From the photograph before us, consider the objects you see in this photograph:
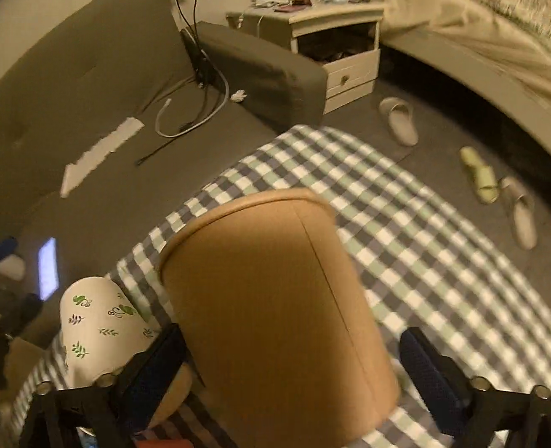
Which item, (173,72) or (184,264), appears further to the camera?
(173,72)

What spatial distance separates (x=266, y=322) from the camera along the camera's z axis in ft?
0.25

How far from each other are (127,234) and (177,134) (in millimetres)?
271

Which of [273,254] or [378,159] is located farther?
[378,159]

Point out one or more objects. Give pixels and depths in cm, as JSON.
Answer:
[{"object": "brown paper cup", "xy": [278, 319], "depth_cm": 7.7}, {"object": "checked tablecloth", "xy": [442, 264], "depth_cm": 13.5}]

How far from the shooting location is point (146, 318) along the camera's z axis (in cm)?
15.3

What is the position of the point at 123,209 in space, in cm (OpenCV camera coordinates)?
(-34.1, -4.1, 51.2)

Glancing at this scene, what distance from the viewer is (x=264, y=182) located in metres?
0.19

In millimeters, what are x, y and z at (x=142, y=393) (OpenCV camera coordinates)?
(-46, 54, 65)

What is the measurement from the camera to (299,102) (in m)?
0.45

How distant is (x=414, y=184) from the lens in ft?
0.56

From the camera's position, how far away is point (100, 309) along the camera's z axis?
0.12 metres

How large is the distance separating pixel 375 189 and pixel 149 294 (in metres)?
0.17

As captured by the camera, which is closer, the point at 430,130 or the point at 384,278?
the point at 384,278

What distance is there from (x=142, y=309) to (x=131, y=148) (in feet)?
2.01

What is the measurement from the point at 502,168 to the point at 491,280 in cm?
99.6

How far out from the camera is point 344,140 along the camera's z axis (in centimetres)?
20.4

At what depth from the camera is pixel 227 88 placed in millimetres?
614
